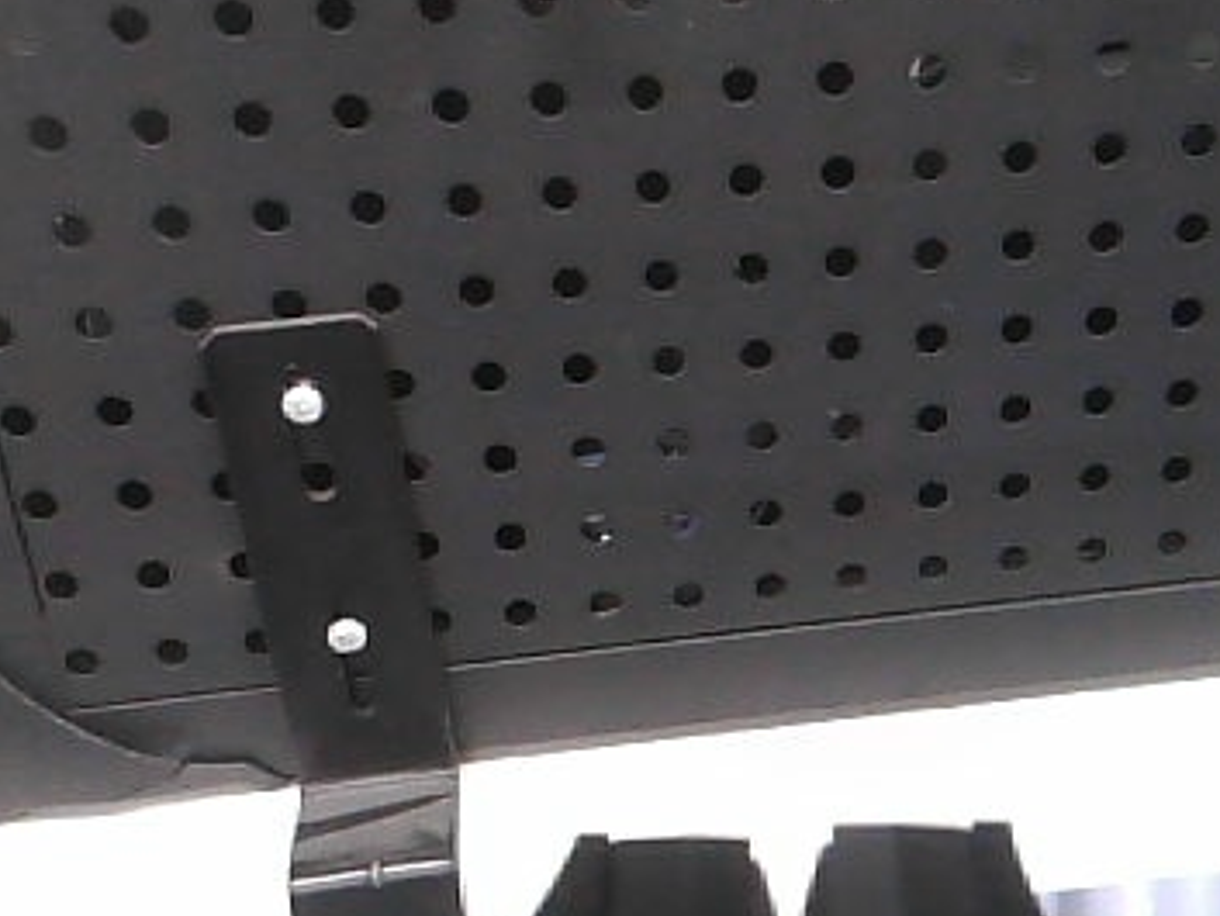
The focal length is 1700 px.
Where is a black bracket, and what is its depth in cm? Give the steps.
Pixel: (298, 385)
Endpoints: (290, 721), (447, 696)
Size in the image = sqrt((447 - 290)^2 + (721 - 696)^2) = 159 px
Real size: about 2.9 cm
Depth = focal length * real size / size in the image = 1700 * 2.9 / 159 = 31.0 cm
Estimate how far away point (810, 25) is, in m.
0.281
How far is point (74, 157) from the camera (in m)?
0.276
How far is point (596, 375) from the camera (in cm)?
30.3
